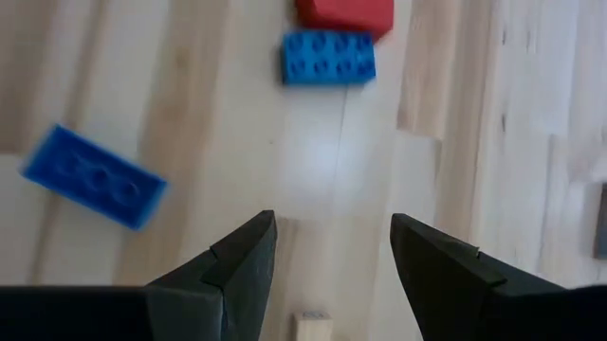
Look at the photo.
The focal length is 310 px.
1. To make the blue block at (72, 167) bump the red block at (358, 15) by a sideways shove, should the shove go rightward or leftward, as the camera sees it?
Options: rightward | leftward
rightward
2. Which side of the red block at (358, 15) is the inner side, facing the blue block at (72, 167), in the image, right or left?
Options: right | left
left
